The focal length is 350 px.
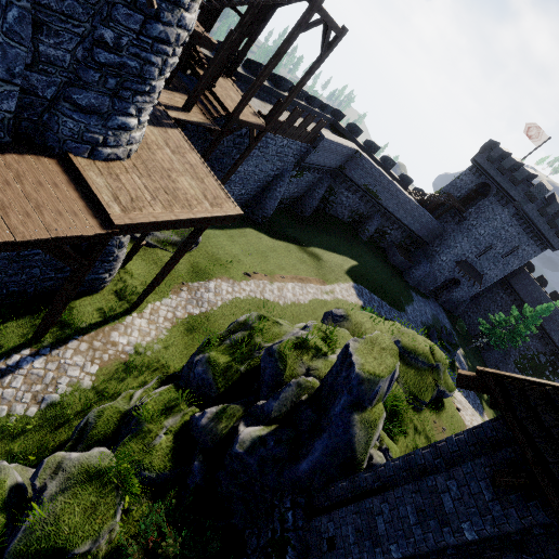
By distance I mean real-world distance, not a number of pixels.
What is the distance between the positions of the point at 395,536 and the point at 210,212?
31.1ft

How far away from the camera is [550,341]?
39726 millimetres

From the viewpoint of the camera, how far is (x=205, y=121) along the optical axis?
15.5 metres

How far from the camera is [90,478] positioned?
793cm

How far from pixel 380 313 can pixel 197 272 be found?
17.6m

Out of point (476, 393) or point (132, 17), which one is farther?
point (476, 393)

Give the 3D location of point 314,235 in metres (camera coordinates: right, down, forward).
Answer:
(3.50, -4.36, 33.89)

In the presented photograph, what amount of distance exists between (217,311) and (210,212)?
6.97 m

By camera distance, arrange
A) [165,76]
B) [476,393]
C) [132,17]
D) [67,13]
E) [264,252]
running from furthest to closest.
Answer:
[476,393] > [264,252] > [165,76] > [132,17] > [67,13]

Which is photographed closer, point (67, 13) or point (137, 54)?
point (67, 13)

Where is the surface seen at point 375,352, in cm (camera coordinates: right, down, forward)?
(277, 209, 992)

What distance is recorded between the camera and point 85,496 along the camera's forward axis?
7.66m

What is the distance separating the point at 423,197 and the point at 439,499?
3797 centimetres

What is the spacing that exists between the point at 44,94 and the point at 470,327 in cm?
5326

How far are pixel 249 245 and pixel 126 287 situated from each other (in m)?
12.0

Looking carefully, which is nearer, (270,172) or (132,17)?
(132,17)

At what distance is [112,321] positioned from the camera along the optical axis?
1352 centimetres

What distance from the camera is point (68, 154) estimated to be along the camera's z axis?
8.69 m

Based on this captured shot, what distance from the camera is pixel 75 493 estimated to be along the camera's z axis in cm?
764

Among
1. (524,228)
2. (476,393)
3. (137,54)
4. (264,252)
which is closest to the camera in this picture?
(137,54)

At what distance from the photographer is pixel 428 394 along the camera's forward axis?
16.3m

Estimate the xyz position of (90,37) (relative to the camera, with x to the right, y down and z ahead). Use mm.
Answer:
(-3944, -5073, 7285)

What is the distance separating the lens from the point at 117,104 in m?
8.78
